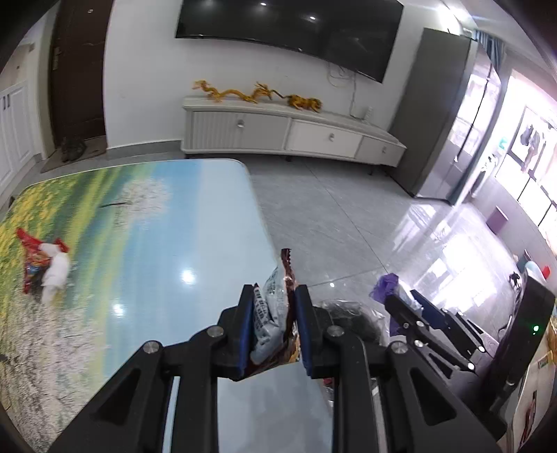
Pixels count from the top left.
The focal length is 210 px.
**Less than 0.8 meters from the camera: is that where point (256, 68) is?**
no

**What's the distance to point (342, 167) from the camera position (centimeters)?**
168.6 centimeters

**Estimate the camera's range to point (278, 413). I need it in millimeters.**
136 millimeters

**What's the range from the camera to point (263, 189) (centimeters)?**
119.2 centimeters

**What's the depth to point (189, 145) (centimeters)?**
107.6 centimeters

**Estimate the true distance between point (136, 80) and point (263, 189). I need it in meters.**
1.117 meters

